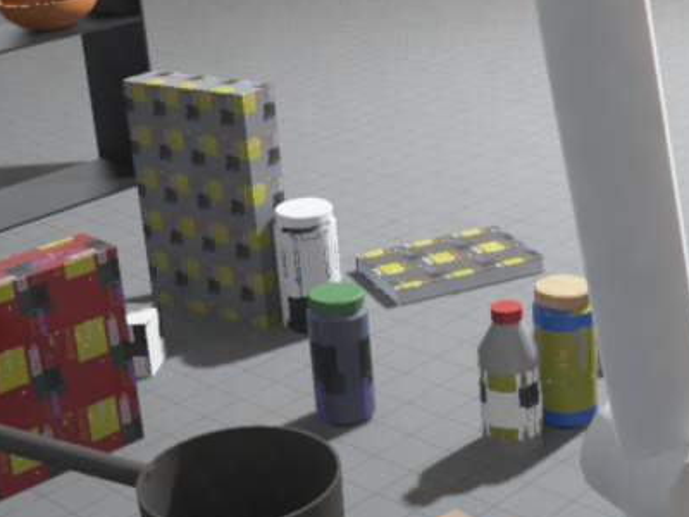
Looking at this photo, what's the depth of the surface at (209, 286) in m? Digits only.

1.70

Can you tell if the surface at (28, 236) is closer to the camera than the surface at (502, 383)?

no

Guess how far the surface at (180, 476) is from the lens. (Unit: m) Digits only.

1.21

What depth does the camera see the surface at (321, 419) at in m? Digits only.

1.42

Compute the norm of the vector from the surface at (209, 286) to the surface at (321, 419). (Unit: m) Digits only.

0.34

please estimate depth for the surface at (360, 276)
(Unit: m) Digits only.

1.79

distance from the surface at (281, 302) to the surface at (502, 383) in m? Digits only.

0.43

